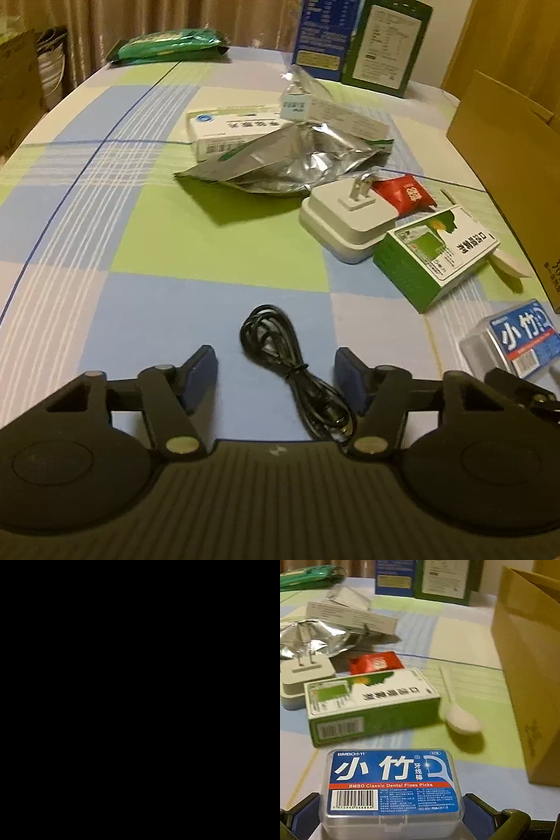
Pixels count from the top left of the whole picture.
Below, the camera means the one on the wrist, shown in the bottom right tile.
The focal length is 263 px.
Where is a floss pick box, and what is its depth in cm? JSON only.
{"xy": [393, 790], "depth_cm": 13.3}
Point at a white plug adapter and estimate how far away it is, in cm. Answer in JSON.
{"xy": [296, 678], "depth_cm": 24.1}
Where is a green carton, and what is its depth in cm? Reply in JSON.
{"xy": [372, 706], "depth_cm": 20.8}
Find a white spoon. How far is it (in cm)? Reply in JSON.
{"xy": [460, 713], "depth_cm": 23.2}
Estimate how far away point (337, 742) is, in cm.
21.9
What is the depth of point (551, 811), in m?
0.175
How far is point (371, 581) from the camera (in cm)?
63.9
